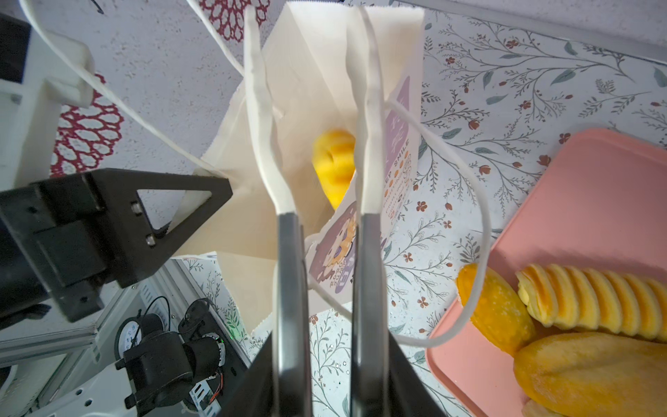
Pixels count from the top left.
Imagine wiping the image blank with a sideways stroke beginning at the left border. Does the round bun at (x=494, y=307) vanish ahead of the centre point? No
To move the round bun at (x=494, y=307) farther from the middle of the picture, which way would it have to go, right or left? Right
Which half of the picture would contain the long loaf at (x=591, y=372), right or left, after a flip that keeps the top and bottom edges where they are? Left
Gripper's leading side when heading for the ridged roll at (x=591, y=300), camera view: left or right? Right
Using screen coordinates where y increases downward, is the dy needed to move a cursor from the ridged roll at (x=591, y=300) to the long loaf at (x=591, y=372) negative or positive? Positive
